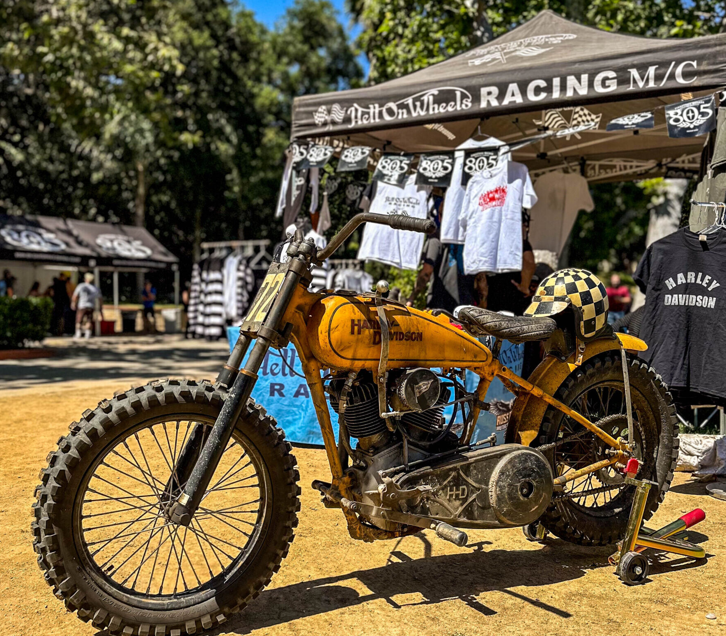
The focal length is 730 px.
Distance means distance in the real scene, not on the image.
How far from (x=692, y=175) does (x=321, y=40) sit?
1280 inches

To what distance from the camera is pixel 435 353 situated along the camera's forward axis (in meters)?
3.38

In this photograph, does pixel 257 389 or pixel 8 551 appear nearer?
pixel 8 551

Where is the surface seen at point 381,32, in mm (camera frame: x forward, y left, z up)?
(14973, -383, 5849)

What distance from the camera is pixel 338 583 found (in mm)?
3517

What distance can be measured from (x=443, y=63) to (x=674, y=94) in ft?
8.42

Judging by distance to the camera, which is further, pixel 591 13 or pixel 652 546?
pixel 591 13

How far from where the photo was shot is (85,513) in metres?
4.31

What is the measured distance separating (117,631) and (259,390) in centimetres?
368

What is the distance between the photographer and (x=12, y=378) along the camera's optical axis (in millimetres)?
11456

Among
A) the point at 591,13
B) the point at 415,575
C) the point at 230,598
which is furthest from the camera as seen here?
the point at 591,13

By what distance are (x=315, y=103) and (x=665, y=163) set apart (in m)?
4.76

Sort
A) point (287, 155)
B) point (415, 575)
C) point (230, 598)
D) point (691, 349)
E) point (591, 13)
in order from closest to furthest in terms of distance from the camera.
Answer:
point (230, 598) → point (415, 575) → point (691, 349) → point (287, 155) → point (591, 13)

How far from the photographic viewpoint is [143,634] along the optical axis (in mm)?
2790

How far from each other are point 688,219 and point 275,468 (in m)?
4.94

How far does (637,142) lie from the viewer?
28.5 ft

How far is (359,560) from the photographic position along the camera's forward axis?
3.85m

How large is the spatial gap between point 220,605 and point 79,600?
0.54 m

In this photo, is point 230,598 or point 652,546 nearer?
point 230,598

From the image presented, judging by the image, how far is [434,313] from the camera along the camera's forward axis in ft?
12.1

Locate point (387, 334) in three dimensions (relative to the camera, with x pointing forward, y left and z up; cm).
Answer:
(316, -11, -7)

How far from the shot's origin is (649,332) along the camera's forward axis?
568 centimetres

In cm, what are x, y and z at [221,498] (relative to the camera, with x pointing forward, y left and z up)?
(467, 92, -116)
